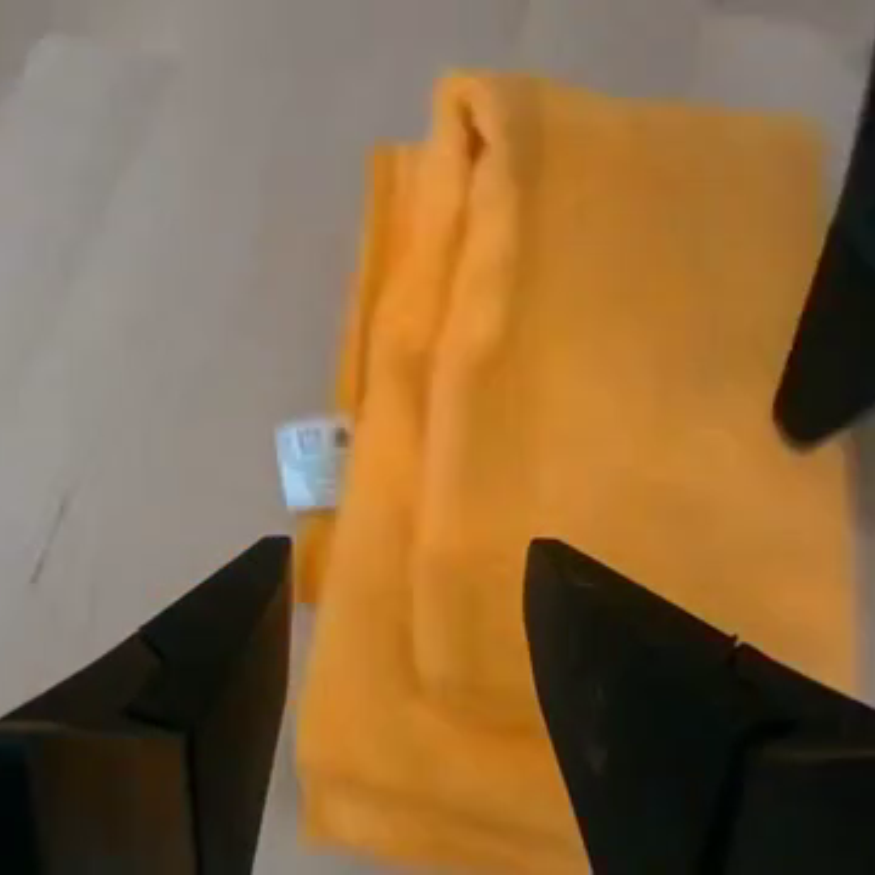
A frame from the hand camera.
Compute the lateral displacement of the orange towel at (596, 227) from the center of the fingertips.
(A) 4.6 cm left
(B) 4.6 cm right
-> B
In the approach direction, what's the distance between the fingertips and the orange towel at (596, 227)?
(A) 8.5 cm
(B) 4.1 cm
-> A
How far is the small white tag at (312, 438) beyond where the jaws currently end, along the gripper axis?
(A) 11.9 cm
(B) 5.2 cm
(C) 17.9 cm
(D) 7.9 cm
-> D
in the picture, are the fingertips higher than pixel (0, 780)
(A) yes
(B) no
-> A
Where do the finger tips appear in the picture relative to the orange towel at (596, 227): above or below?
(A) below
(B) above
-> A
